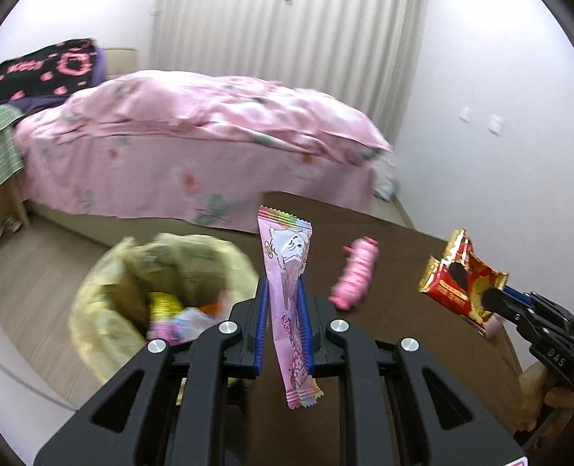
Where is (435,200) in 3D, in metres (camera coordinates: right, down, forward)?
(0.980, -0.210, 1.273)

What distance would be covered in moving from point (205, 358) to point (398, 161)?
2.25 m

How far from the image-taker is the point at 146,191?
615mm

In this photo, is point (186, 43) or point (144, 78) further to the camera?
point (186, 43)

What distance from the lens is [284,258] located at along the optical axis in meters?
0.13

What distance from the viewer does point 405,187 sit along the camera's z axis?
5.631 feet

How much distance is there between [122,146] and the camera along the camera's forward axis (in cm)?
53.0

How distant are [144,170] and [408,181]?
1.82m

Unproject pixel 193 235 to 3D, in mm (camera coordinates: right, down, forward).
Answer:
(-139, 5, 325)

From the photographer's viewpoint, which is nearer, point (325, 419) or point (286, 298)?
point (286, 298)

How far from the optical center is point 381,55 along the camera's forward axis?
5.200 feet

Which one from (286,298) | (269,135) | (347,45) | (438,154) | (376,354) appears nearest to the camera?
(376,354)

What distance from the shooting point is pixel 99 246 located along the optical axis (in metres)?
0.82

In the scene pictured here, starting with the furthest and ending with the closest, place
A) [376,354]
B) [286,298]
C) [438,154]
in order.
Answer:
1. [438,154]
2. [286,298]
3. [376,354]

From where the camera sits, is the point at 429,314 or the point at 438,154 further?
the point at 438,154

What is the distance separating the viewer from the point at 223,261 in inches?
12.18

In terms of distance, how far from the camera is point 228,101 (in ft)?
1.82

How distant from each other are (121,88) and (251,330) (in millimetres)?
751

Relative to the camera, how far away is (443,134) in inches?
47.25

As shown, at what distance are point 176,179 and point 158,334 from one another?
44.9 cm

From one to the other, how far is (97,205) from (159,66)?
2.18 metres

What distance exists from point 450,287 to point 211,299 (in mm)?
347

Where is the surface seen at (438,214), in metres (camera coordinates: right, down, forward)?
(0.958, -0.110, 1.223)
